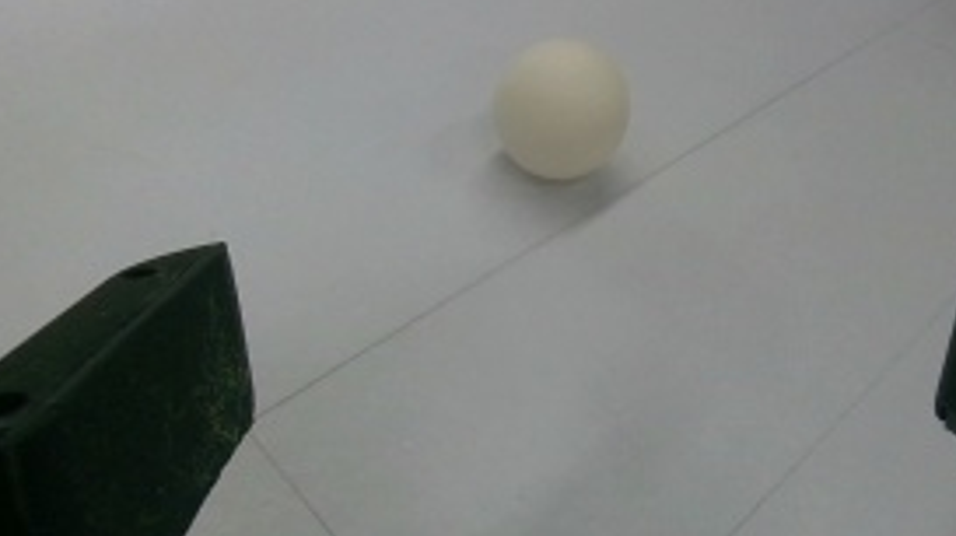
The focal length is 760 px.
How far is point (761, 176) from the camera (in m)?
0.248
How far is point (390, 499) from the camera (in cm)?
16.5
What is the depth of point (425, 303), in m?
0.200
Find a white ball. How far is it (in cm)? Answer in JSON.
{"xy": [565, 89], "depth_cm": 20.9}
